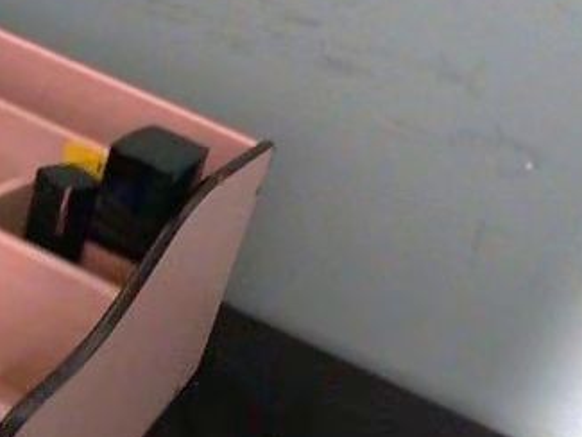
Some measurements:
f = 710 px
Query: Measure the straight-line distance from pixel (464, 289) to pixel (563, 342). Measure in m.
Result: Roughly 0.066 meters.
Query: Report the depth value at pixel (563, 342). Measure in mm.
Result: 420 millimeters.
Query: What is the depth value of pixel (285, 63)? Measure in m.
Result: Looks like 0.414 meters.
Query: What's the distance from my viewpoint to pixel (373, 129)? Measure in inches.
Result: It's 16.2 inches away.
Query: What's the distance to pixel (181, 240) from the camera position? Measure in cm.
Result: 25.6 centimeters.
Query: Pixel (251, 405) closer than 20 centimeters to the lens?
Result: No.
